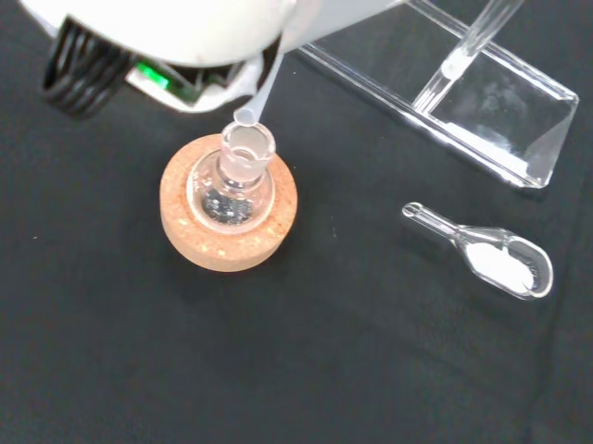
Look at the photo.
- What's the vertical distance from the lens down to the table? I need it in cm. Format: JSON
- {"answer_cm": 33.2}
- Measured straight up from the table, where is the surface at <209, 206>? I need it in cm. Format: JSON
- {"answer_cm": 3.2}
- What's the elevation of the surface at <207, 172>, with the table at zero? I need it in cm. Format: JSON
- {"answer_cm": 4.3}
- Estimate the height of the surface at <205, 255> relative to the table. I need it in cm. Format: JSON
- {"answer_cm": 2.2}
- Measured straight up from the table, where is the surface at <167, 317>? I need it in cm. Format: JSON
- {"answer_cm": 0.0}
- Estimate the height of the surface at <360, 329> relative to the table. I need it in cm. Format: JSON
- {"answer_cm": 0.0}
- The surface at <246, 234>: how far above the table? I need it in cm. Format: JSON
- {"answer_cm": 2.6}
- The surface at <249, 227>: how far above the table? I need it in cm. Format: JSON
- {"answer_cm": 2.7}
